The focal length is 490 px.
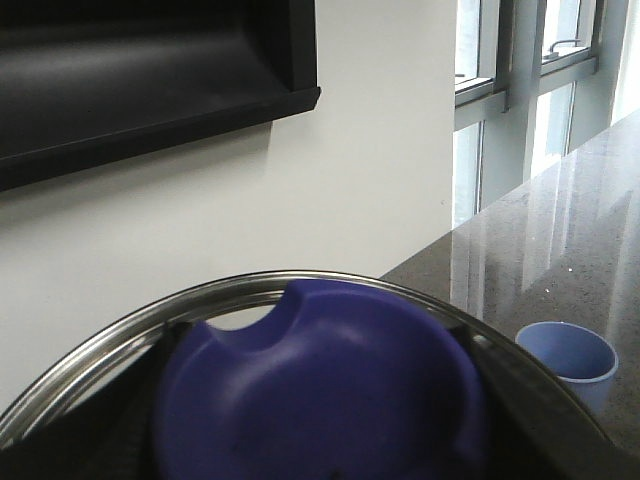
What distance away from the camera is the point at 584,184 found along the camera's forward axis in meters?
1.045

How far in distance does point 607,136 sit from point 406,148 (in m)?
0.894

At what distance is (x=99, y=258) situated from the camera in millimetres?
437

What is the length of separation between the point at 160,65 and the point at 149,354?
353 mm

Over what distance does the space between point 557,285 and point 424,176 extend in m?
0.252

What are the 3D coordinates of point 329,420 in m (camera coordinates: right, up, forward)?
(0.002, -0.040, 0.099)

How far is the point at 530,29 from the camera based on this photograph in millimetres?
1522

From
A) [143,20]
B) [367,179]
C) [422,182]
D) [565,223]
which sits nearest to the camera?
[143,20]

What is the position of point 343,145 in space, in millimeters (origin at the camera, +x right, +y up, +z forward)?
(30, 96, 632)

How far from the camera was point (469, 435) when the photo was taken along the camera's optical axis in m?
0.092

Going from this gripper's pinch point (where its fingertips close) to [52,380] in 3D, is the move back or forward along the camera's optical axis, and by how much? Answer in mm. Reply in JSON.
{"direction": "forward", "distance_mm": 44}

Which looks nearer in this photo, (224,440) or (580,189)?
(224,440)

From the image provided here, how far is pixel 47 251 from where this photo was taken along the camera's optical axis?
1.326 feet

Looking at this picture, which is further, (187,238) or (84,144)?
(187,238)

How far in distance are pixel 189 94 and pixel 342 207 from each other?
0.992 feet

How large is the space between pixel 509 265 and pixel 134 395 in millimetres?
766

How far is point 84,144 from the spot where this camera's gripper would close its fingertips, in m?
0.293

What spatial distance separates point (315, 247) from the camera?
644mm

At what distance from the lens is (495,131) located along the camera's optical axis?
1.699m

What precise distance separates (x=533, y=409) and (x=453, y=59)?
758mm

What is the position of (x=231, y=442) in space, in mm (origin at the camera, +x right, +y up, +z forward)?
(-17, -41, 92)

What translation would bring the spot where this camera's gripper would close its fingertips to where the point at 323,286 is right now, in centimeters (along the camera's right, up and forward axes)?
(0.1, 1.7, 0.3)

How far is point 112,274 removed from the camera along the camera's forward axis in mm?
450

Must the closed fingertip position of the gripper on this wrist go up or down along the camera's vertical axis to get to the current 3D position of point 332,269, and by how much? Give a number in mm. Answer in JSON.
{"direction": "down", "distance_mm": 36}

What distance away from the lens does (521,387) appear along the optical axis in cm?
8.6

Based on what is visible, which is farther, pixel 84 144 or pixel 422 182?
pixel 422 182

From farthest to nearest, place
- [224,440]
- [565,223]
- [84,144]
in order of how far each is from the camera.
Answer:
[565,223], [84,144], [224,440]
